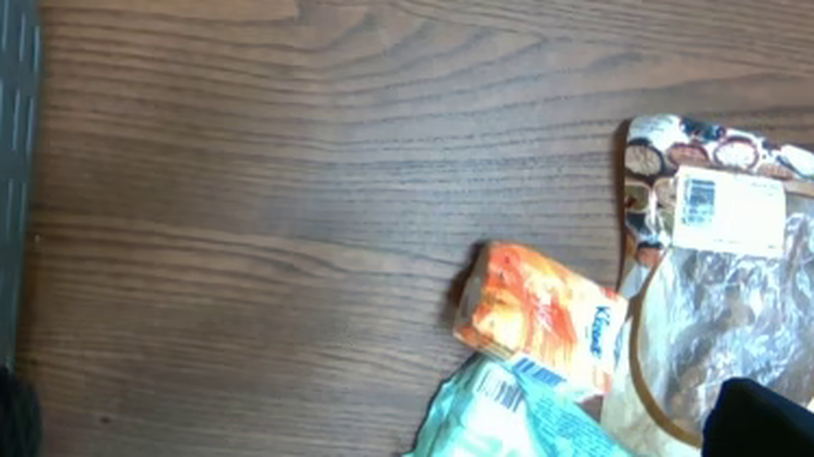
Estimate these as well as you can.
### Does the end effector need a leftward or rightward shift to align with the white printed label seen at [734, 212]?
right

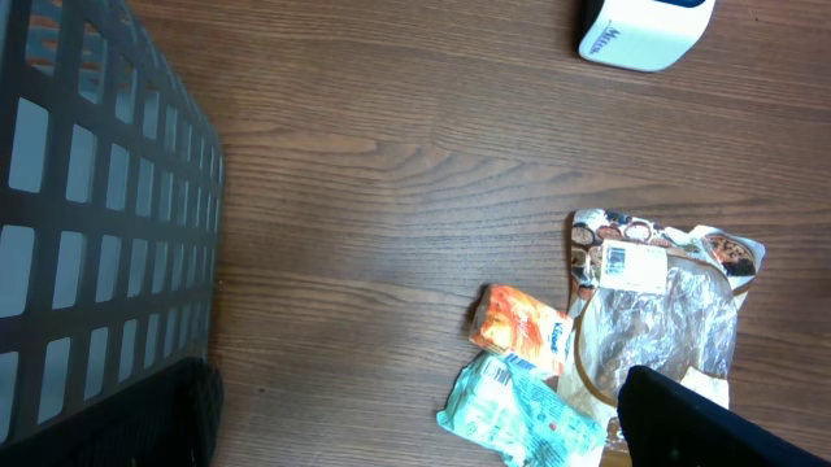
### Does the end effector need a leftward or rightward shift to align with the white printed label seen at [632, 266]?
right

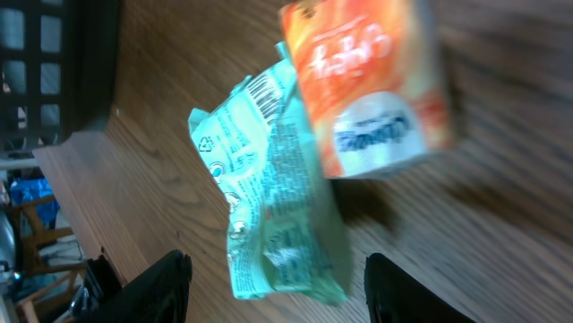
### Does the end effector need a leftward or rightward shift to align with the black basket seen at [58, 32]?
left

